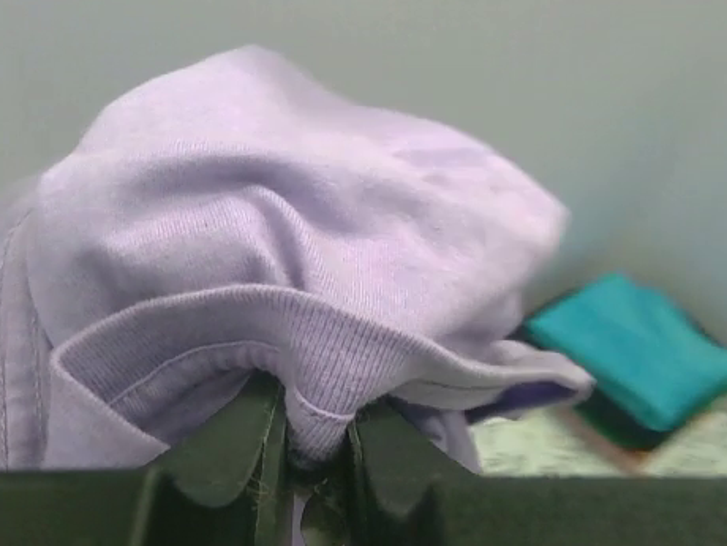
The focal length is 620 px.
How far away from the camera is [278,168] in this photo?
113 millimetres

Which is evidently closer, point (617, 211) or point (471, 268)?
point (471, 268)

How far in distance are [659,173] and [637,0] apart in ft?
1.040

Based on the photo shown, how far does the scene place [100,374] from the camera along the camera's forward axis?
10.7 cm

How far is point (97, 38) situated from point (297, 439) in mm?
339

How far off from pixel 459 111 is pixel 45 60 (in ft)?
1.185

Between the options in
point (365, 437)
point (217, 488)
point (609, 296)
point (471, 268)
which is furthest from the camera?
point (609, 296)

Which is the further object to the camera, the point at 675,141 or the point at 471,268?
the point at 675,141

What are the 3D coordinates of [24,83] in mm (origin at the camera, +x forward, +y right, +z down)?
(351, -199, -111)

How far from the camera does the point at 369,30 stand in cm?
47.2

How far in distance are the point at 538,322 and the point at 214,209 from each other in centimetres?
73.6

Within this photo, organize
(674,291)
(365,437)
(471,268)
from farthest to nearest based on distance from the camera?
(674,291) → (471,268) → (365,437)

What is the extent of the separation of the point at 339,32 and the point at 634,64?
0.406 m

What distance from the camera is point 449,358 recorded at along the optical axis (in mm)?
111

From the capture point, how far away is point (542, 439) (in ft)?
2.564

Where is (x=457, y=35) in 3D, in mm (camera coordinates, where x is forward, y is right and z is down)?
(528, 78, -198)

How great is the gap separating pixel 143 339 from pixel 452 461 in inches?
2.24

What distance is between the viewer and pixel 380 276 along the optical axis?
0.370 ft

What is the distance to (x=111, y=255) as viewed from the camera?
0.346ft

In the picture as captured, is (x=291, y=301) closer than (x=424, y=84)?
Yes

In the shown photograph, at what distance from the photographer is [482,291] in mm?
118

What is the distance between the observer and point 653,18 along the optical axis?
2.214 ft

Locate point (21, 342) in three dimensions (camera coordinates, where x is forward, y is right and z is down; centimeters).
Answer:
(11.2, -6.5, 1.3)
